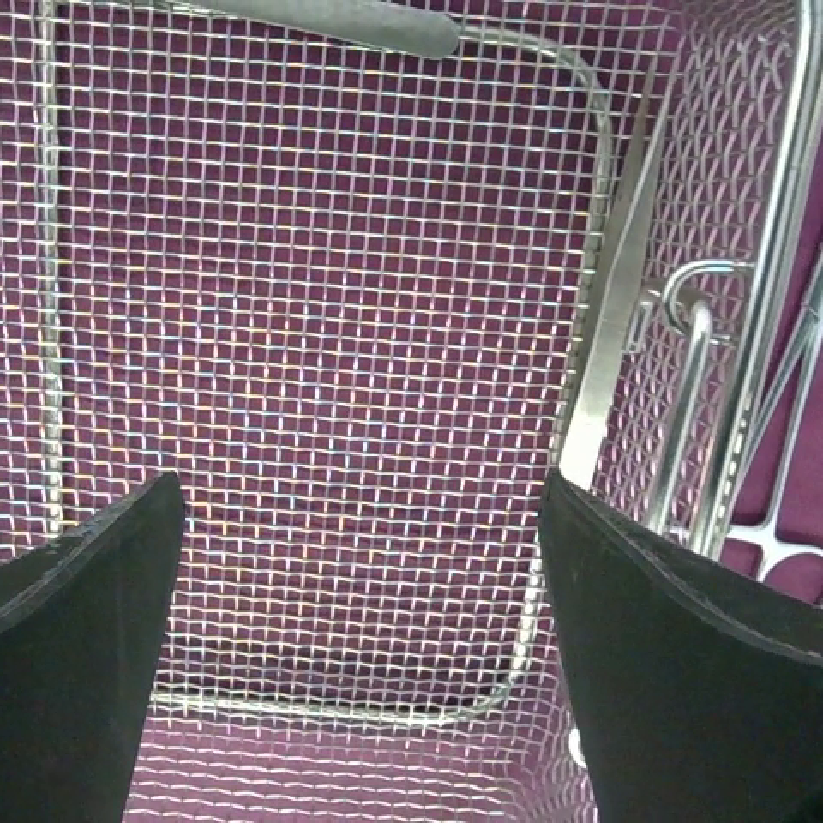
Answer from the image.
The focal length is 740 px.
Please estimate how far the slim steel instrument located at (614, 328) lies ahead of the gripper tips along its pointing axis.
about 63 mm
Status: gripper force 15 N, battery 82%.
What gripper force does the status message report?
15 N
which way to nudge the arm for the slim steel instrument located at (614, 328), left or right
right
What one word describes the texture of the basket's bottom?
Mesh
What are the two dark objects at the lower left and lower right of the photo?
Gripper fingers
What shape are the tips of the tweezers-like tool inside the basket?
Narrow and pointed
